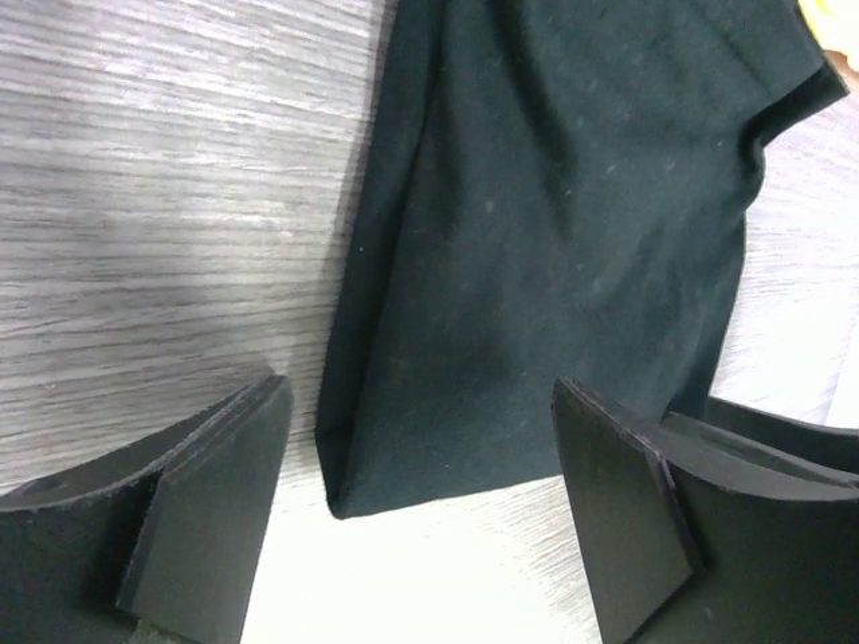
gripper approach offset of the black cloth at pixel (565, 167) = 0.071 meters
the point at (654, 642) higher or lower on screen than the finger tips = Lower
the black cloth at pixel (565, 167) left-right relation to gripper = Right
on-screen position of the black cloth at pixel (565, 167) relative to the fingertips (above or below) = Above
